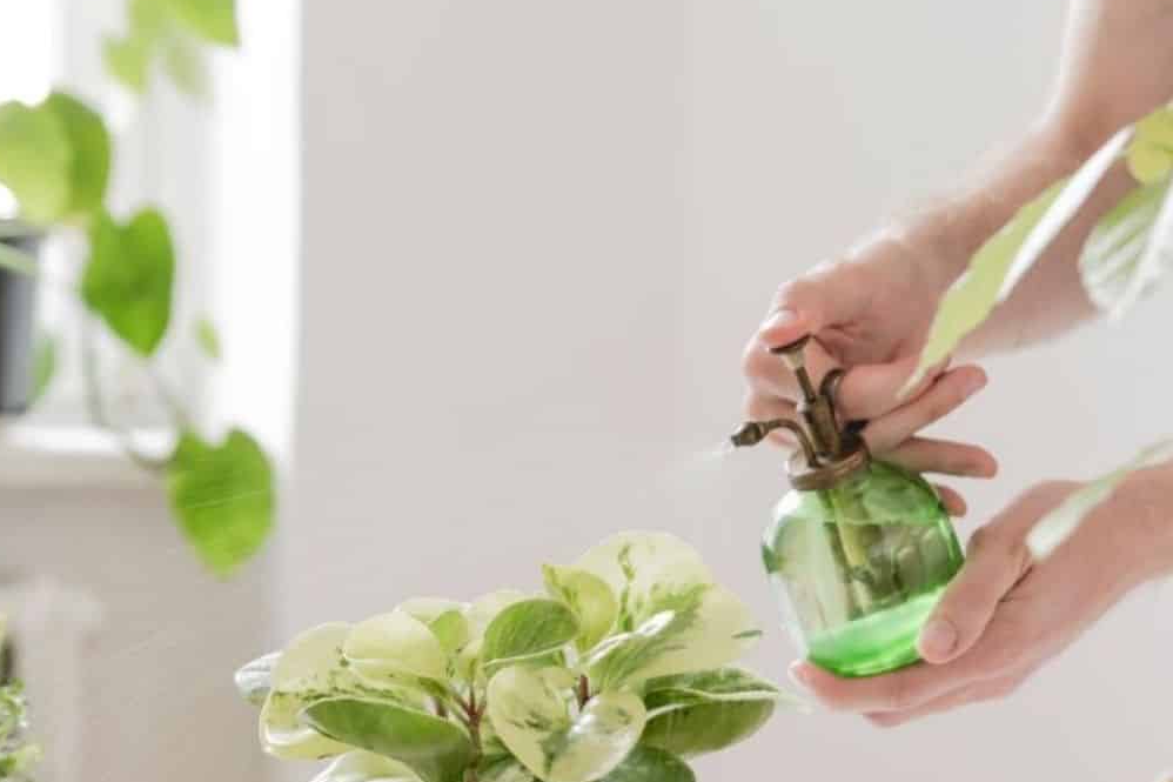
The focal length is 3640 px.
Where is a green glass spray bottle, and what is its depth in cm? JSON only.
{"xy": [850, 540], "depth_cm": 141.6}
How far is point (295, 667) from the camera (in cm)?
141.3
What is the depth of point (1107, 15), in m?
1.919
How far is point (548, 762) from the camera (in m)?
1.337
